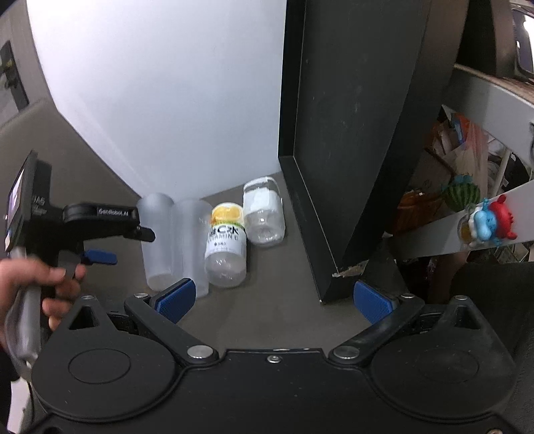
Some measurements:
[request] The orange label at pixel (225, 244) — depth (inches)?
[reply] 13.3 in
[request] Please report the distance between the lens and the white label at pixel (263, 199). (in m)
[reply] 0.376 m
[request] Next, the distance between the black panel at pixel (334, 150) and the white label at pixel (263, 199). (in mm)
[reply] 131 mm
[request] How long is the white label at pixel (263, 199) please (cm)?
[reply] 5.9 cm
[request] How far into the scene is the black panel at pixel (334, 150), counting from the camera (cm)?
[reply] 30.3 cm
